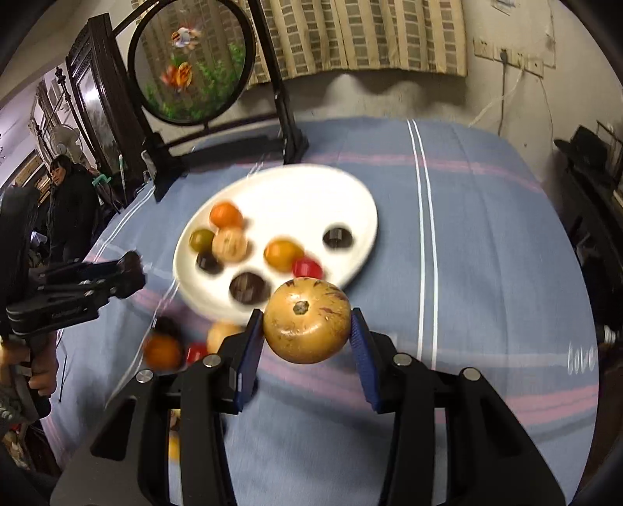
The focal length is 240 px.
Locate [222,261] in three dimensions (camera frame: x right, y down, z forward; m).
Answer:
(-0.103, 0.008, 0.274)

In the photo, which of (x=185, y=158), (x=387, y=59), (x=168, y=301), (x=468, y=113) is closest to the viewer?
(x=168, y=301)

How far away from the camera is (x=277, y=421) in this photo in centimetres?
16.3

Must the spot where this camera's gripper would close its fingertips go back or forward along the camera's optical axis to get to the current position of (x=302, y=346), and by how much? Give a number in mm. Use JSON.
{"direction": "back", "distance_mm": 28}

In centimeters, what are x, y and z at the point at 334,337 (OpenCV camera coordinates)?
(1.1, 3.7, 10.2)

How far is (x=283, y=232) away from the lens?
301 millimetres

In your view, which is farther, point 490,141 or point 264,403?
point 490,141

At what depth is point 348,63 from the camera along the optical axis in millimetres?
670

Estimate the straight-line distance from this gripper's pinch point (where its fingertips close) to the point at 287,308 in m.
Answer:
0.02

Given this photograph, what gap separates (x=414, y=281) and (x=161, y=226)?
430mm

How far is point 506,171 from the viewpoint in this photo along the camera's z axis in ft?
0.90

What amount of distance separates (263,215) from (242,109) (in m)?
0.99

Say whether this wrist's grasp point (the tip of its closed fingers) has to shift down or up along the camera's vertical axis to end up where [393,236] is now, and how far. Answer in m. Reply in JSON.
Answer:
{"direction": "up", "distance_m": 0.056}

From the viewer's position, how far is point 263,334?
0.11 metres

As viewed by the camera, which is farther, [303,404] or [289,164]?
[289,164]

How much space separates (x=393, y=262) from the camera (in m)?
0.23

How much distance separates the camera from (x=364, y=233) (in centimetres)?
24.6

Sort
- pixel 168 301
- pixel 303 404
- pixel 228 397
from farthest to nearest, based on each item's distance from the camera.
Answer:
pixel 168 301
pixel 303 404
pixel 228 397

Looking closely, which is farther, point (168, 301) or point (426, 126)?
point (426, 126)

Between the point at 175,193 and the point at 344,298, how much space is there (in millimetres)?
494

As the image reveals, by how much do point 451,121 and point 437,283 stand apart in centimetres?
93.4

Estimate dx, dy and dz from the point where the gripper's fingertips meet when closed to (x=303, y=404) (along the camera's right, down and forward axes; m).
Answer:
(-0.006, 0.088, 0.040)

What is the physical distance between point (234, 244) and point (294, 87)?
0.93m

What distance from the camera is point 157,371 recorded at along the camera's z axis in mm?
193

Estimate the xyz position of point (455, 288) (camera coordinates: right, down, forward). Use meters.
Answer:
(0.140, 0.032, 0.196)

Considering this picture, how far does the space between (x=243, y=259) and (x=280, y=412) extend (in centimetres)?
18.1

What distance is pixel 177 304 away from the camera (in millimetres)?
269
